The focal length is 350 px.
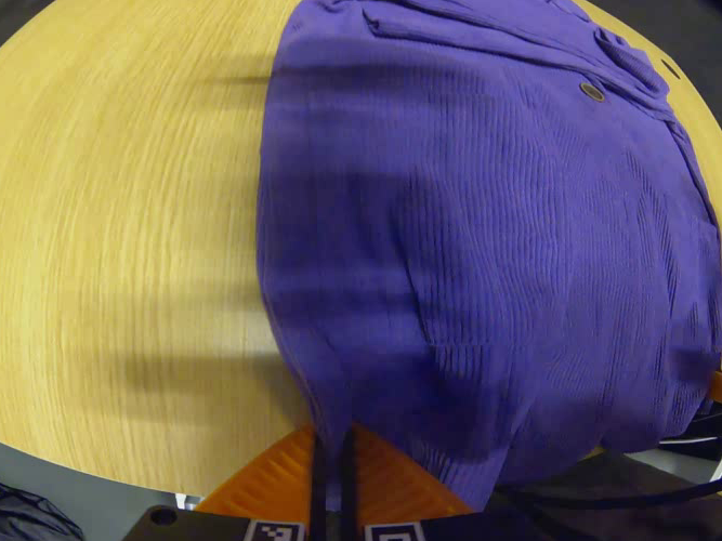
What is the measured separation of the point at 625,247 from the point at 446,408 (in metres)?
0.17

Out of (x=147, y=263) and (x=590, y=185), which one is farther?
(x=590, y=185)

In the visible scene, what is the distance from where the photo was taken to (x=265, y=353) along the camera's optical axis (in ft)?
0.51

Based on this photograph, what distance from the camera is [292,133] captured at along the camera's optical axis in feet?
0.57

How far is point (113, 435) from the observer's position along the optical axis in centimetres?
13.0

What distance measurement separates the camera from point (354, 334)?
151mm

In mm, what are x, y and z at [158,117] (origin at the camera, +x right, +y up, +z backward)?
(-119, 109, -165)

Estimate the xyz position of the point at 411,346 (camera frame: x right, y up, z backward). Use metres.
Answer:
(0.023, -0.039, -0.152)

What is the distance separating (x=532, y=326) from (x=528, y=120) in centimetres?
14.6

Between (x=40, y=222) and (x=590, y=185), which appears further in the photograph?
(x=590, y=185)

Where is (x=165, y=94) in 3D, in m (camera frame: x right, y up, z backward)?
(-0.121, 0.132, -0.169)

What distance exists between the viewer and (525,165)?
0.18 meters

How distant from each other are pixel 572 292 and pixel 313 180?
159mm

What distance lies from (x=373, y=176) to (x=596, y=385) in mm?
189

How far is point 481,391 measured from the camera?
145 mm

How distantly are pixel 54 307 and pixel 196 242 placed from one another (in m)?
0.10

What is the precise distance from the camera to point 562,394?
0.526 feet

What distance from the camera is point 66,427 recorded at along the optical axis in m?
0.12

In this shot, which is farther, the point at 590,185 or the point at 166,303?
the point at 590,185

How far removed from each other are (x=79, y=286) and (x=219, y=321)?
0.09 meters

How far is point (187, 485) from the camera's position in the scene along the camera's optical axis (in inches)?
5.26
